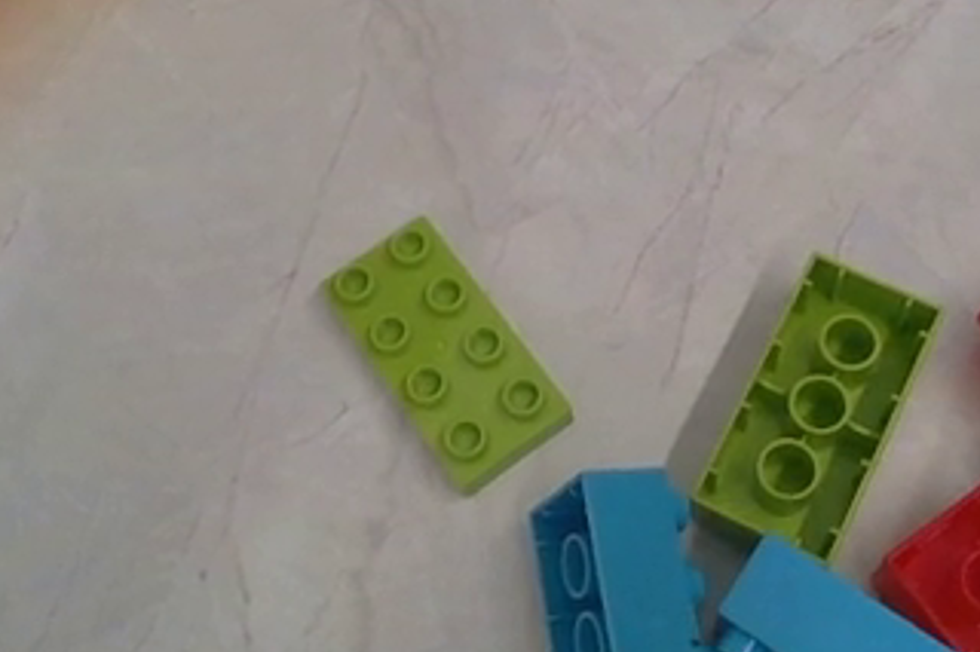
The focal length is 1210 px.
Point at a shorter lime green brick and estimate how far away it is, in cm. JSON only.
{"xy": [479, 396], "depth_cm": 27.8}
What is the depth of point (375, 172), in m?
0.317
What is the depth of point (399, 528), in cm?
27.7
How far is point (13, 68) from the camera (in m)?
0.344
